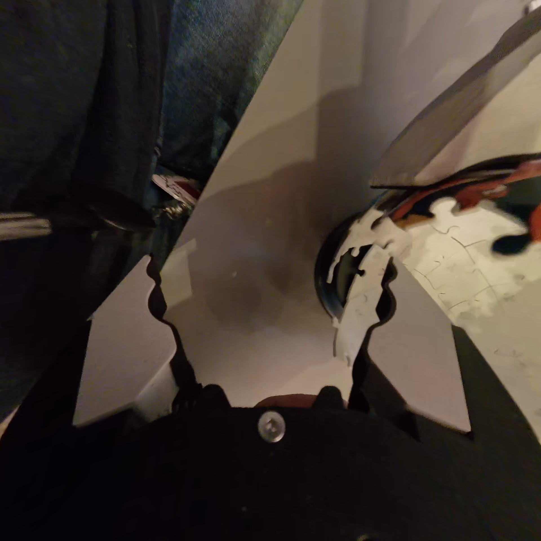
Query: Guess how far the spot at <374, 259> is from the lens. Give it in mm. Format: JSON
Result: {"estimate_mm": 142}
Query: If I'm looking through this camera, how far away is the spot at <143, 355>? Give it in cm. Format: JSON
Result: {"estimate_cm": 6.9}
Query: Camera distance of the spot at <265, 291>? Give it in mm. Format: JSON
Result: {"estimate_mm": 156}
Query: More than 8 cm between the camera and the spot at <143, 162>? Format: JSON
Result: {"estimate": true}
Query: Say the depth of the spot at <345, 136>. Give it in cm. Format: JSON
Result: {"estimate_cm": 14.5}
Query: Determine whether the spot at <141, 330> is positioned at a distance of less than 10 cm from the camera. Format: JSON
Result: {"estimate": true}
